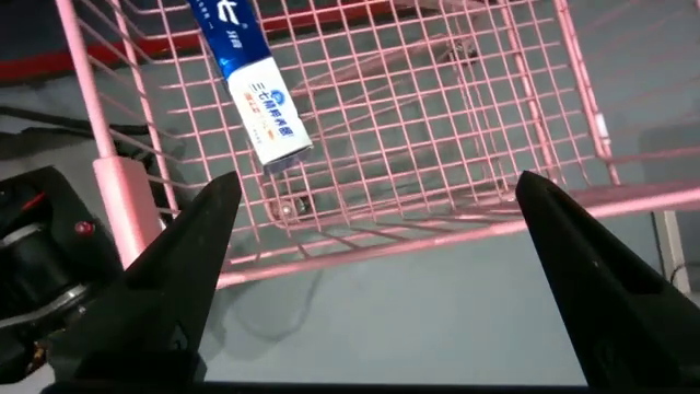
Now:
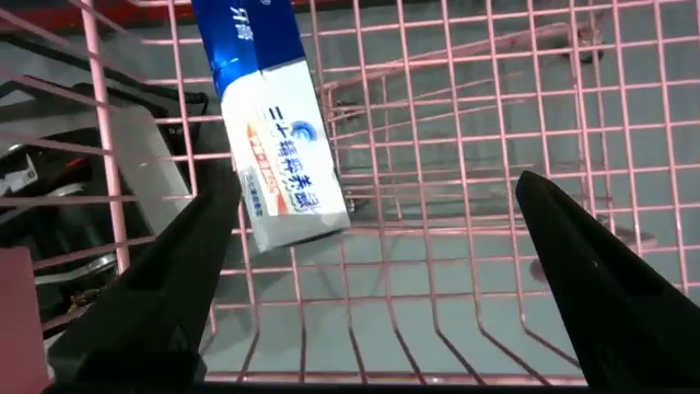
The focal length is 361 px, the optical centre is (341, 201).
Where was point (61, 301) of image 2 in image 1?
[22, 351]
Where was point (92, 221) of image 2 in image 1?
[54, 259]
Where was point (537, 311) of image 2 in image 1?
[469, 267]
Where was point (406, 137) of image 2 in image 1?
[336, 141]
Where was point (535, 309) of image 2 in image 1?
[467, 266]
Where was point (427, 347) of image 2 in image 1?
[386, 319]
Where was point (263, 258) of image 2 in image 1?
hidden
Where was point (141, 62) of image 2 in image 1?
[77, 108]
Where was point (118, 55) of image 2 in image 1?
[51, 104]
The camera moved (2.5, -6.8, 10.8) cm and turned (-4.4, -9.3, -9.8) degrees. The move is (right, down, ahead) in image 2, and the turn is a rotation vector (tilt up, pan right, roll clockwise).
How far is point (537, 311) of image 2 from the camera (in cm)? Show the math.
In image 1: (469, 267)
Lens distortion: small
Without the rotation = (469, 267) rotated by (4.4, 9.3, 9.8) degrees = (525, 270)
Parallax in y = 270 - 311 = -41 px
Pixels from centre = 270 - 201 = 69 px
Depth = (focal length * move down - pixels from centre * move ahead) / parallax = (361 * (-6.8) - 69 * 10.8) / (-41) = (-2454.8 - 745.2) / (-41) = -3200 / (-41) = 78.0 cm
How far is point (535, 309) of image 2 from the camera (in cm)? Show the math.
In image 1: (467, 266)
Lens distortion: small
Without the rotation = (467, 266) rotated by (4.4, 9.3, 9.8) degrees = (523, 268)
Parallax in y = 268 - 309 = -41 px
Pixels from centre = 268 - 201 = 67 px
Depth = (focal length * move down - pixels from centre * move ahead) / parallax = (361 * (-6.8) - 67 * 10.8) / (-41) = (-2454.8 - 723.6) / (-41) = -3178.4 / (-41) = 77.5 cm
